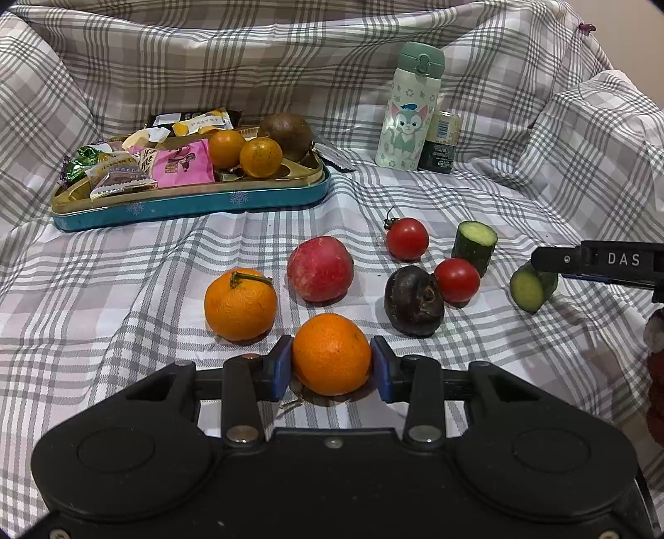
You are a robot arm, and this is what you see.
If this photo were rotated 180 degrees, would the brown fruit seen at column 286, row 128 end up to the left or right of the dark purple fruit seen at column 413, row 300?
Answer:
Right.
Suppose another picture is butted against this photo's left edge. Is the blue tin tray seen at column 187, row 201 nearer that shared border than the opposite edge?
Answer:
Yes.
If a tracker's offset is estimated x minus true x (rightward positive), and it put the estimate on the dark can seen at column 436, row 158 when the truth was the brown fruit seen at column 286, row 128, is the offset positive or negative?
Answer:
Positive.
